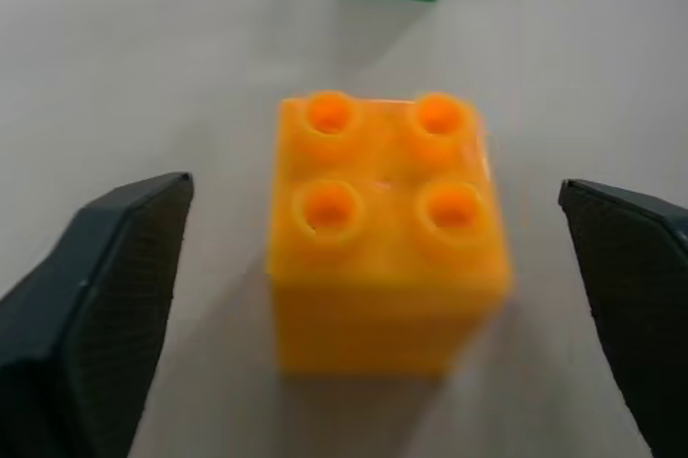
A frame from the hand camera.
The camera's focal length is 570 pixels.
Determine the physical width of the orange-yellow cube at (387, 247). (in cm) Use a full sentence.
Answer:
In reality, the orange-yellow cube at (387, 247) is 3.4 centimeters wide.
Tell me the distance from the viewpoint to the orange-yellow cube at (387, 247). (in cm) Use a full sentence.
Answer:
Looking through the camera, the orange-yellow cube at (387, 247) is about 8.2 centimeters away.
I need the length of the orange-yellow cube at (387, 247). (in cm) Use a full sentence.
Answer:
The length of the orange-yellow cube at (387, 247) is about 4.9 centimeters.
